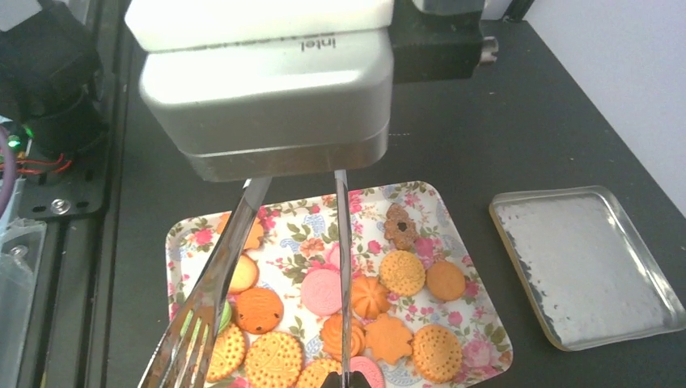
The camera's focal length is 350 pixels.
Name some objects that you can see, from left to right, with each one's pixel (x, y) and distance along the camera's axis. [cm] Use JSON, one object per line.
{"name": "green cookie", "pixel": [225, 320], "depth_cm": 29.0}
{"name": "round orange cookie", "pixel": [229, 352], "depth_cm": 29.0}
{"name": "round orange cookie", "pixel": [246, 273], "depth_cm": 33.0}
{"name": "round orange cookie", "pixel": [253, 241], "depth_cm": 34.5}
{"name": "round orange cookie", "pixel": [258, 310], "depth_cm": 31.4}
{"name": "round orange cookie", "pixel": [275, 360], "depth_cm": 29.2}
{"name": "floral tray", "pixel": [300, 238], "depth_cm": 36.5}
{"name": "pink cookie", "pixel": [320, 288], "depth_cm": 33.3}
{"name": "round orange cookie", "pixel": [331, 332], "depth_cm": 31.0}
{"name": "round orange cookie", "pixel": [369, 300], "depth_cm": 33.1}
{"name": "round orange cookie", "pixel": [388, 339], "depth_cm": 31.3}
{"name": "brown cookie", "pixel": [399, 228], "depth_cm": 38.3}
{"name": "round orange cookie", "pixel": [402, 272], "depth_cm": 35.6}
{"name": "round orange cookie", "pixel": [437, 356], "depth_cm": 31.6}
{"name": "round orange cookie", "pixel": [445, 280], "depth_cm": 36.2}
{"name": "silver metal tray", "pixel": [590, 279], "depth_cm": 39.7}

